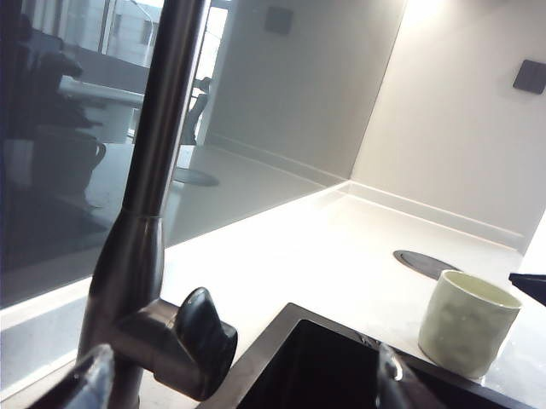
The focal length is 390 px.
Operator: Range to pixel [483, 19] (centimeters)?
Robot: 116 centimeters.
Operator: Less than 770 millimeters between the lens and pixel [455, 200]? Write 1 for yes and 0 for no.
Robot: 0
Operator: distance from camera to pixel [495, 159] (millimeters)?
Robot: 1205 millimeters.
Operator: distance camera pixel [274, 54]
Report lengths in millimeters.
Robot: 526 millimeters.
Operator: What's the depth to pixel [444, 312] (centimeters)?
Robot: 44 centimeters.
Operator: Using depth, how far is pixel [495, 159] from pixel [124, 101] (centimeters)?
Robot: 120 centimeters.
